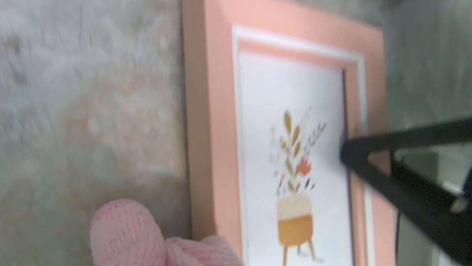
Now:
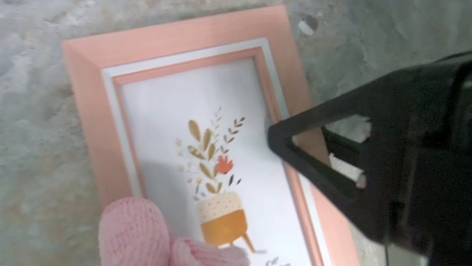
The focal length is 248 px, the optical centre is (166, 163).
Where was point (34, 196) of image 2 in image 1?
[106, 115]
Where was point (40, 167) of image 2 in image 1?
[118, 82]
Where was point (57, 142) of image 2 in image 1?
[142, 60]
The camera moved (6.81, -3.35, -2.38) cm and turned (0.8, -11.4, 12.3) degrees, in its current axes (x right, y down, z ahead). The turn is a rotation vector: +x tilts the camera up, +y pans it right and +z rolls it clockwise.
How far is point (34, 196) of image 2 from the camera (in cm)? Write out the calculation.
Match in image 1: (106, 115)
Lens distortion: small
Without the rotation = (106, 115) rotated by (-0.8, 11.4, -12.3) degrees = (148, 128)
Disparity in x = 148 - 34 = 114 px
Pixels from centre = 148 - 166 = -18 px
Depth = (focal length * move right - pixels from centre * move ahead) / disparity = (248 * 6.81 - (-18) * (-2.38)) / 114 = (1688.88 - 42.84) / 114 = 1646.04 / 114 = 14.4 cm
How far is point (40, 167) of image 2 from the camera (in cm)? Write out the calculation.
Match in image 1: (118, 82)
Lens distortion: small, but non-square pixels can throw off triangulation
Estimated depth: about 14.6 cm
